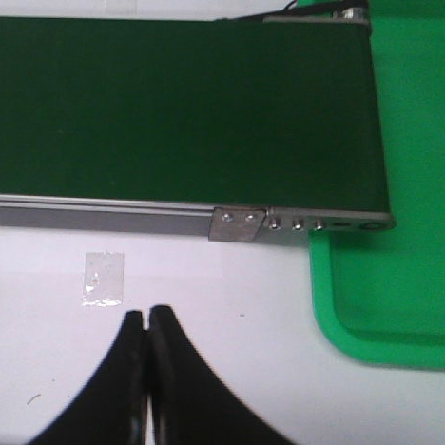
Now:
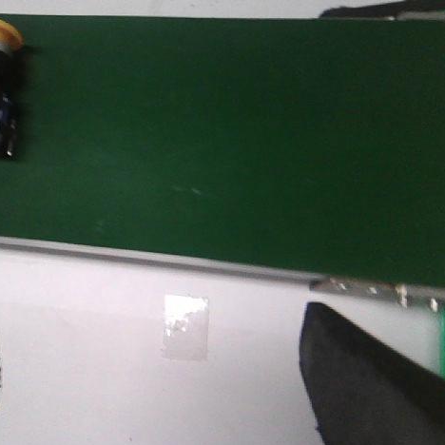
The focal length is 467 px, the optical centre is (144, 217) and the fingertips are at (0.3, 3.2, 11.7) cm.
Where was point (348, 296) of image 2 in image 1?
[240, 242]
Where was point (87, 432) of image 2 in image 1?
[12, 378]
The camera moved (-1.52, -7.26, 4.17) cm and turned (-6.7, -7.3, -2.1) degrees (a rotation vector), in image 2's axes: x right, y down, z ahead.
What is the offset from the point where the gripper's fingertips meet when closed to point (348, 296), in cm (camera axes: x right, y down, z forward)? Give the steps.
Same point in image 1: (240, 242)
Lens distortion: small
Corrected for the turn = (240, 242) rotated by (6.7, 7.3, 2.1) degrees = (304, 192)
Parallax in y = 192 − 296 = -104 px
Pixels from centre = 192 − 217 = -25 px
Depth = (focal length × move down − pixels from centre × move ahead) ÷ parallax = (467 × (-7.26) − (-25) × 4.17) ÷ (-104) = (-3390.42 − (-104.25)) ÷ (-104) = -3286.17 ÷ (-104) = 31.6 cm
Right of the camera = (x − centre x) × depth ÷ focal length = (348 − 144) × 31.6 ÷ 467 = 13.8 cm
Down from the camera = (y − centre y) × depth ÷ focal length = (296 − 217) × 31.6 ÷ 467 = 5.3 cm
Offset = (right, down, depth) − fingertips = (13.8, 5.3, 31.6) − (0.3, 3.2, 11.7) = (13.5, 2.1, 19.9) cm
Would closing now pinch that exact spot? no
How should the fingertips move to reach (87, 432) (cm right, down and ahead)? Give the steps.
Same point in image 1: (12, 378)
Lens distortion: small
Corrected for the turn = (12, 378) rotated by (6.7, 7.3, 2.1) degrees = (73, 312)
Parallax in y = 312 − 432 = -120 px
Pixels from centre = 312 − 217 = 95 px
Depth = (focal length × move down − pixels from centre × move ahead) ÷ parallax = (467 × (-7.26) − 95 × 4.17) ÷ (-120) = (-3390.42 − 396.15) ÷ (-120) = -3786.57 ÷ (-120) = 31.6 cm
Right of the camera ≈ -3.8 cm
Down from the camera ≈ 14.4 cm
Offset = (right, down, depth) − fingertips = (-3.8, 14.4, 31.6) − (0.3, 3.2, 11.7) = (-4.1, 11.2, 19.9) cm
Would closing now pinch that exact spot? no
